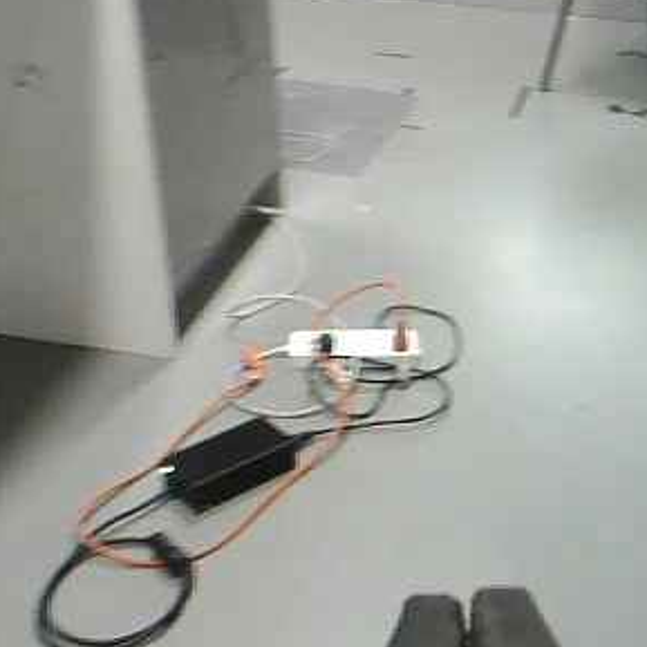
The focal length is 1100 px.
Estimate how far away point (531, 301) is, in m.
2.11
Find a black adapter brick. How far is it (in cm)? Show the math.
Pixel: (249, 455)
Edge pixels: (169, 490), (286, 439)
Apparent size = √((286 − 169)² + (490 − 439)²) = 128 px
Physical size ≈ 17.7 cm
Distance from the camera = focal length × physical size / apparent size = 1100 × 17.7 / 128 = 152.1 cm
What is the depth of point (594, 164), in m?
2.71
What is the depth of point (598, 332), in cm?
202.3
